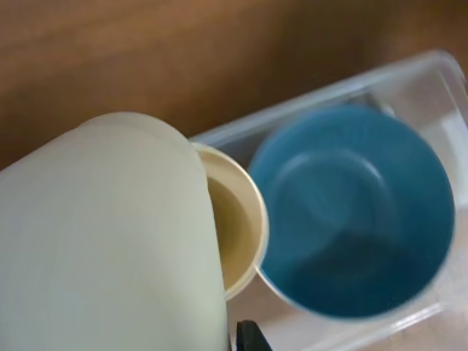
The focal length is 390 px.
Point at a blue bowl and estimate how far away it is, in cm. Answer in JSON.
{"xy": [348, 174], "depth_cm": 37.2}
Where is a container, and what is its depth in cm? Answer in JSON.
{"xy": [416, 90], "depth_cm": 33.5}
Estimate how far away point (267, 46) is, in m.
0.41
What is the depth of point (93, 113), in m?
0.39
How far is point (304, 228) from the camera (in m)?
0.37
